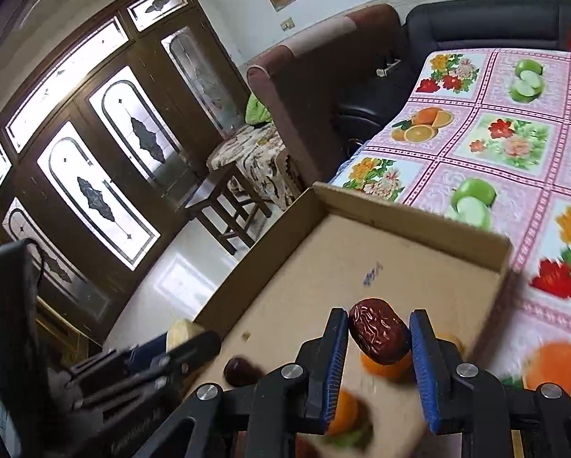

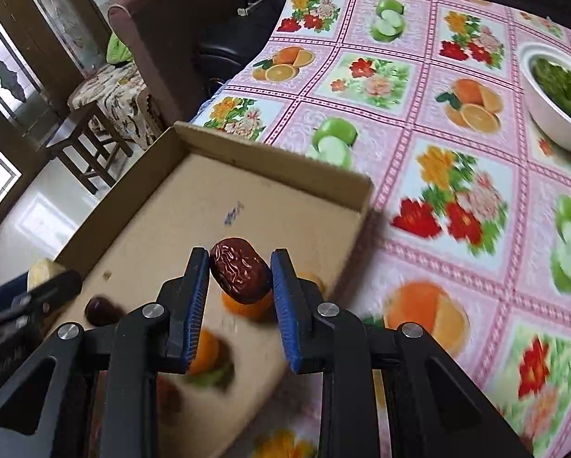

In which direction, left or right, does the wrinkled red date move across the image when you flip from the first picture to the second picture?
left

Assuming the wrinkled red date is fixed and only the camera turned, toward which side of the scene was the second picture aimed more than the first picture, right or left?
right

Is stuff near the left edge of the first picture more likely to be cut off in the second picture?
yes

